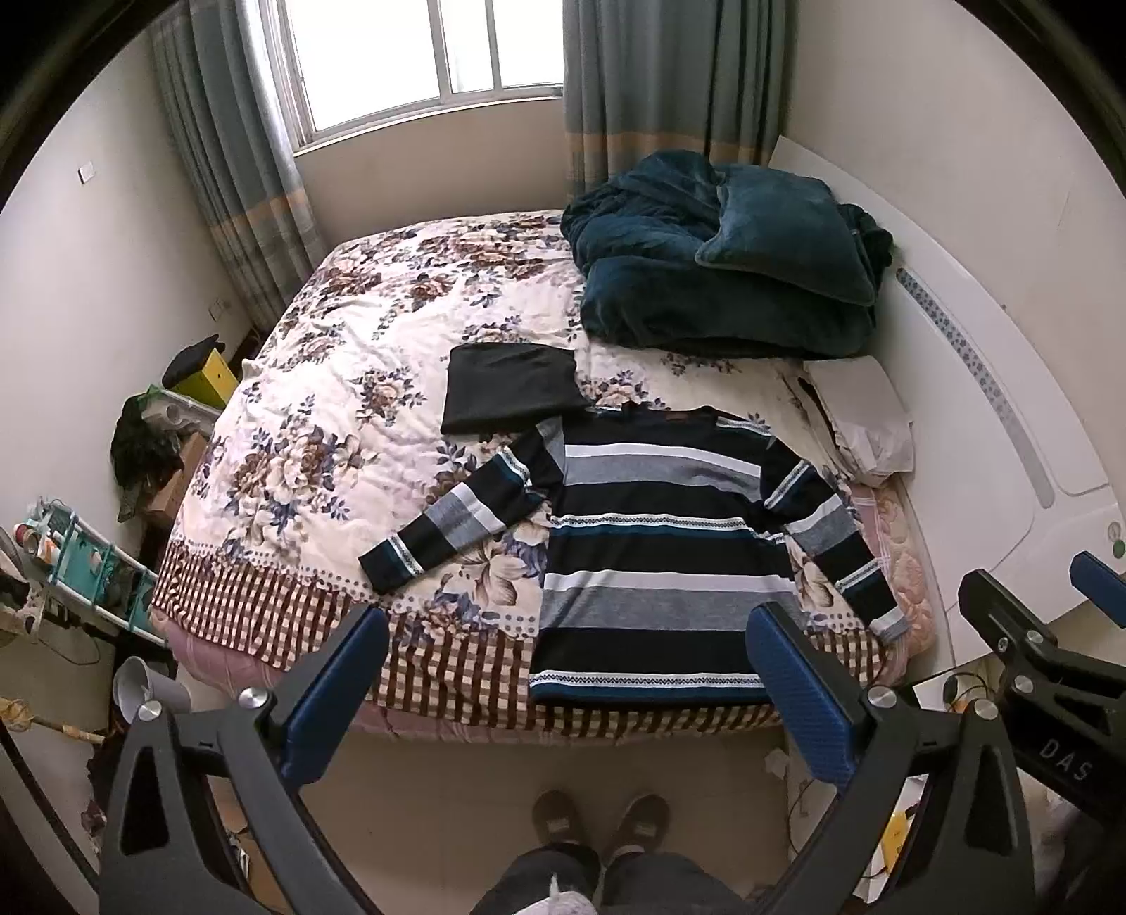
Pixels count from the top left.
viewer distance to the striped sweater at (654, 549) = 66.4 cm
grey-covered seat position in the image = not found
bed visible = yes
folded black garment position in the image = (510, 387)
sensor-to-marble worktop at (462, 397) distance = not found
